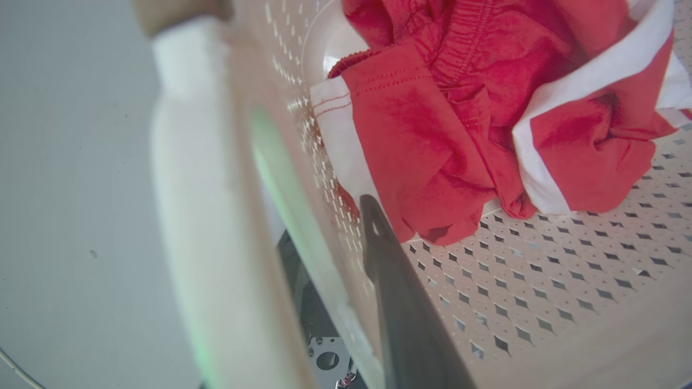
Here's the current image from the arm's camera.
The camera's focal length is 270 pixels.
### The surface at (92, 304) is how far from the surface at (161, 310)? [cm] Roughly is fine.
My estimate is 11 cm.

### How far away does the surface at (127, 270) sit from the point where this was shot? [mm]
About 417 mm.

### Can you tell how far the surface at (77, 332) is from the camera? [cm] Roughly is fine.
It's about 43 cm away.

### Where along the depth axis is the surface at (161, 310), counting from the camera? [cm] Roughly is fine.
Roughly 44 cm.

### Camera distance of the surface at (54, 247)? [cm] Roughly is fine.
39 cm, roughly.

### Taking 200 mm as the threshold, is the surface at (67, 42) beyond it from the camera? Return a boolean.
True

